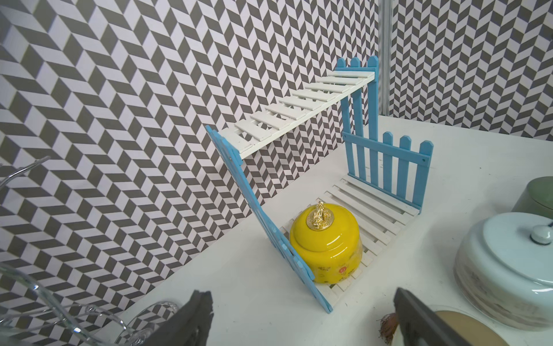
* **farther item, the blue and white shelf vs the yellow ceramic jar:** the blue and white shelf
